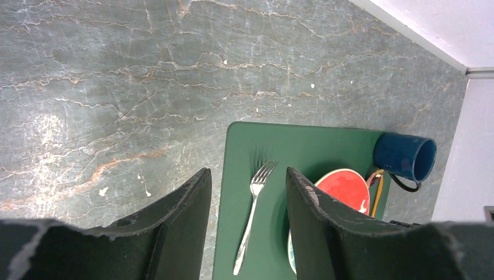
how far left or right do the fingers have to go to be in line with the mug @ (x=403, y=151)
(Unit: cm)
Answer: 29.6 cm right
